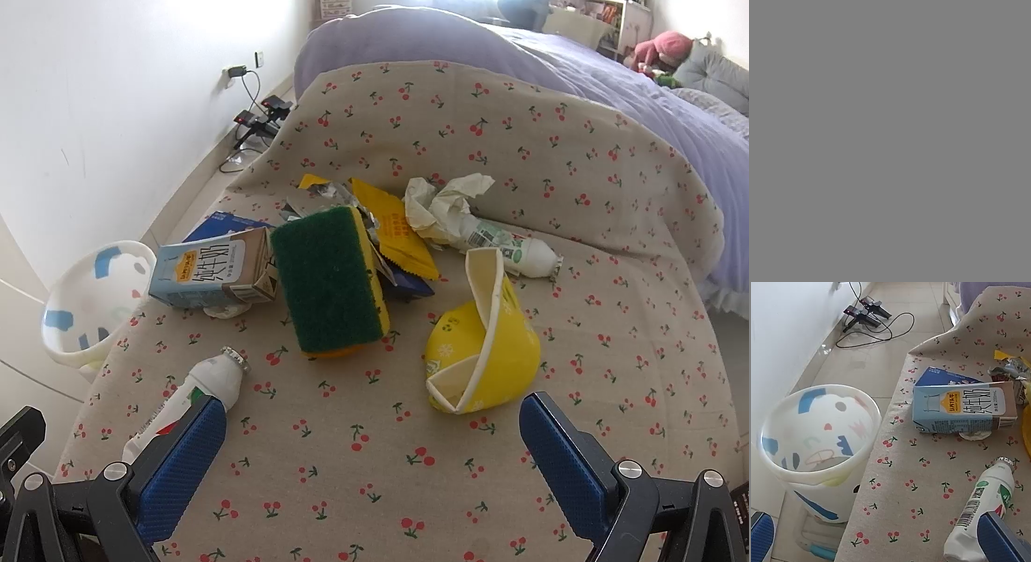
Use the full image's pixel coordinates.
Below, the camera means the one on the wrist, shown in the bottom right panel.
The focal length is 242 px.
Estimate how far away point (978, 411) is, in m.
0.260
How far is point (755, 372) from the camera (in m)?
0.649
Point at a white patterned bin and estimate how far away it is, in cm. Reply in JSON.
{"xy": [818, 435], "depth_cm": 49.7}
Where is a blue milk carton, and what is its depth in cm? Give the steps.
Location: (963, 411)
Edges: (963, 383), (965, 432)
Apparent size = sqrt((965 - 963)^2 + (432 - 383)^2) = 49 px
Physical size ≈ 5.9 cm
Depth = focal length * physical size / apparent size = 242 * 5.9 / 49 = 29.1 cm
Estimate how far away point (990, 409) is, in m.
0.255
